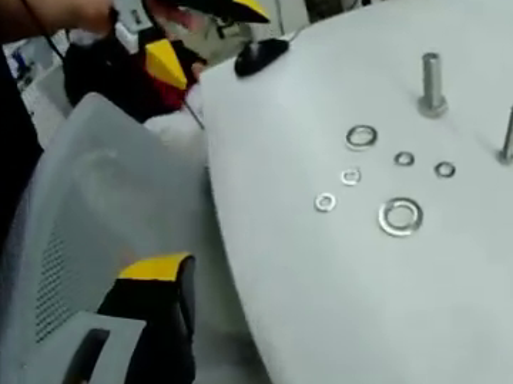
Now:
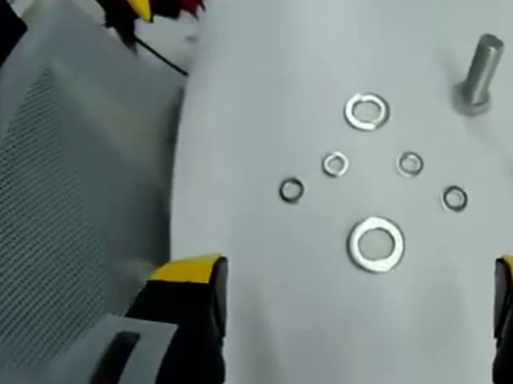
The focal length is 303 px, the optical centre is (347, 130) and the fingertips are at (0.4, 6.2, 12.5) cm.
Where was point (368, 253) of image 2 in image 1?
[396, 223]
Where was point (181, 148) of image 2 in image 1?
[220, 205]
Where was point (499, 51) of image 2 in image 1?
[438, 61]
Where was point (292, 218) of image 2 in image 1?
[331, 220]
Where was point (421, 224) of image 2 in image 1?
[427, 193]
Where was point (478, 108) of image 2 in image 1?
[440, 109]
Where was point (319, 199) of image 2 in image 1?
[347, 202]
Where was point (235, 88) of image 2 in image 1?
[252, 153]
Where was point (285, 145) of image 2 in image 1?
[306, 177]
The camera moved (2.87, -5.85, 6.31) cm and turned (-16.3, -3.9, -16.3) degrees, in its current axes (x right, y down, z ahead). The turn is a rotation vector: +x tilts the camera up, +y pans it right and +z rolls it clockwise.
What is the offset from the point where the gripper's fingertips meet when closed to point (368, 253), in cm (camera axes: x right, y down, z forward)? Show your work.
Match in image 1: (396, 223)
Lens distortion: small
With the camera's turn undone = (396, 223) rotated by (16.3, 3.9, 16.3) degrees = (399, 148)
Shift in y = 148 - 253 = -105 px
Pixels from centre = 148 - 130 = 18 px
Depth = (focal length * move down - pixels from centre * move ahead) / shift = (303 * (-5.85) - 18 * 6.31) / (-105) = (-1772.55 - 113.58) / (-105) = -1886.13 / (-105) = 18.0 cm
Right of the camera ~ 1.3 cm
Down from the camera ~ 7.7 cm
From the fingertips = (right, down, depth) - fingertips = (1.3, 7.7, 18.0) - (0.4, 6.2, 12.5) = (0.9, 1.5, 5.5) cm
Would the fingertips close on that exact spot? no
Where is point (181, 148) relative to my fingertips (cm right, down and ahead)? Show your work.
Match in image 1: (220, 205)
Lens distortion: large, but it mostly cancels out here
With the camera's turn undone = (220, 205) rotated by (16.3, 3.9, 16.3) degrees = (242, 84)
Shift in y = 84 - 148 = -64 px
Pixels from centre = 84 - 130 = -46 px
Depth = (focal length * move down - pixels from centre * move ahead) / shift = (303 * (-5.85) - (-46) * 6.31) / (-64) = (-1772.55 - (-290.26)) / (-64) = -1482.29 / (-64) = 23.2 cm
Right of the camera ~ -14.3 cm
Down from the camera ~ 1.5 cm
From the fingertips = (right, down, depth) - fingertips = (-14.3, 1.5, 23.2) - (0.4, 6.2, 12.5) = (-14.7, -4.7, 10.7) cm
Would the fingertips close on that exact spot? no
